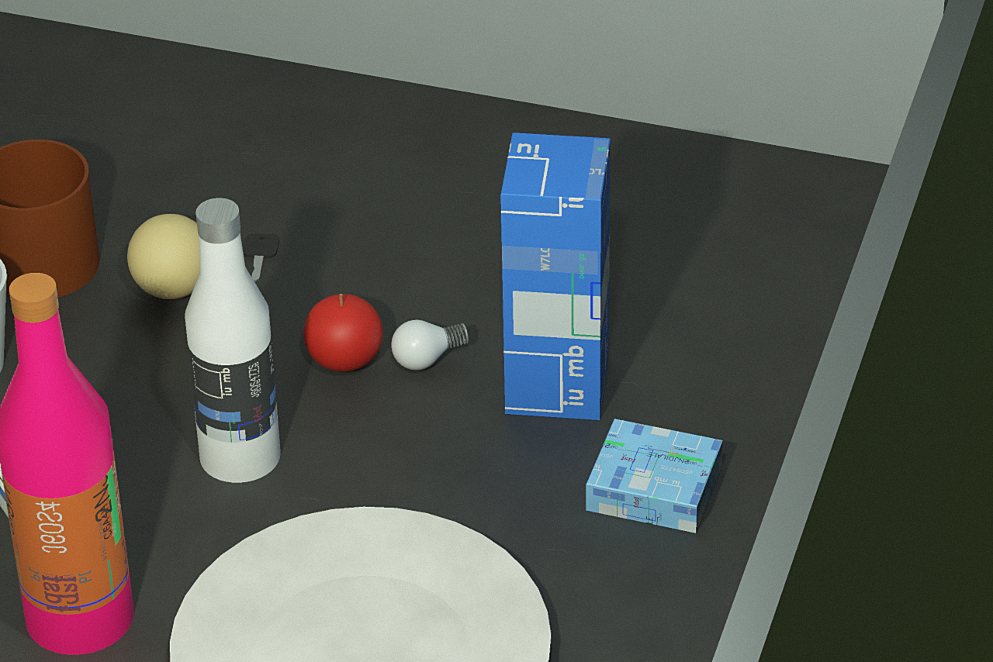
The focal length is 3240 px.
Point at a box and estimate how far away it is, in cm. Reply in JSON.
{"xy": [555, 274], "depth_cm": 233.5}
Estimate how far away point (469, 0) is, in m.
2.677
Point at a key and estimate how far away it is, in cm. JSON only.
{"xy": [260, 250], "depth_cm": 257.8}
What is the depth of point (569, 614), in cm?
227.0
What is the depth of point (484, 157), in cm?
267.0
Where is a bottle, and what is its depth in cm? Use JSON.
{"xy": [61, 487], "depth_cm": 214.5}
